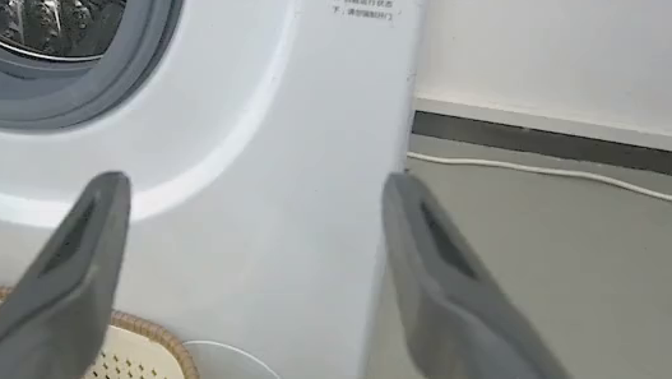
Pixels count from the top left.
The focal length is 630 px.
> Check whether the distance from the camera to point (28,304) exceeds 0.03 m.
Yes.
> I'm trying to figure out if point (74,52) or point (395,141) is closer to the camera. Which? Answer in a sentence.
Of point (74,52) and point (395,141), nearest the camera position is point (395,141).
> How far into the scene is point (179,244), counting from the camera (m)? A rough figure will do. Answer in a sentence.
In this image, the depth of point (179,244) is roughly 0.45 m.
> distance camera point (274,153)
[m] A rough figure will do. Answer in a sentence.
Along the camera's viewing axis, point (274,153) is 0.37 m out.
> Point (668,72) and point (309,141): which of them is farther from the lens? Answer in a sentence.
For point (668,72) versus point (309,141), the deeper object is point (668,72).
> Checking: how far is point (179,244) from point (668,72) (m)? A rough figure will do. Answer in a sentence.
The distance separating point (179,244) and point (668,72) is roughly 0.70 m.
